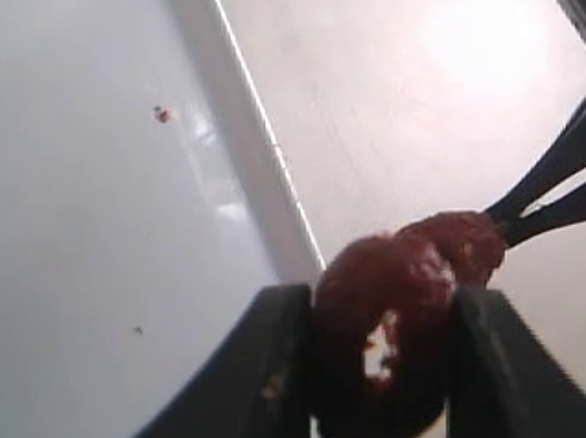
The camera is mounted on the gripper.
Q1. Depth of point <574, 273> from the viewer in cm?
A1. 55.6 centimeters.

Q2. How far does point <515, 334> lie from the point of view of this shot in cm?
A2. 10.1 centimeters.

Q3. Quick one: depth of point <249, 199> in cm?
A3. 38.5 centimeters.

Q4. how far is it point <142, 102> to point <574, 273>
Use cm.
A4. 31.6 centimeters.

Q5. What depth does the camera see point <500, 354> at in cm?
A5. 9.6 centimeters.

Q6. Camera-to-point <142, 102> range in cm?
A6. 35.5 centimeters.

